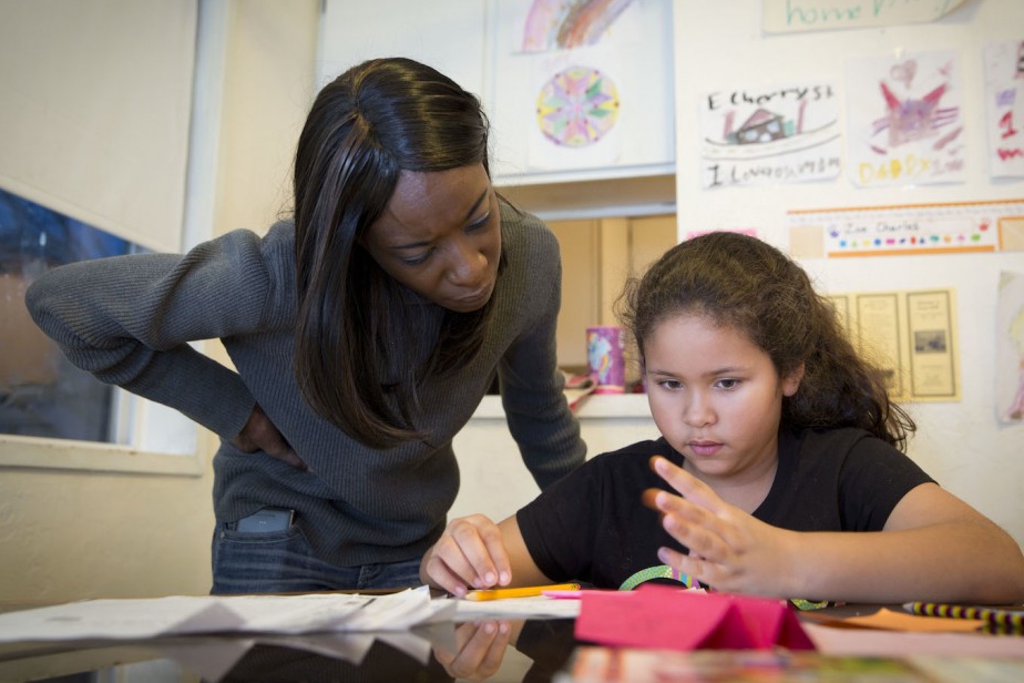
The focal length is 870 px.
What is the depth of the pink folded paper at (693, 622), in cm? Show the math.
Opposite edges: (574, 623), (808, 634)
True size ≈ 10.8 cm
Apparent size = √((808 − 574)² + (634 − 623)²) = 234 px
Depth = focal length × true size ÷ apparent size = 870 × 10.8 ÷ 234 = 40.2 cm
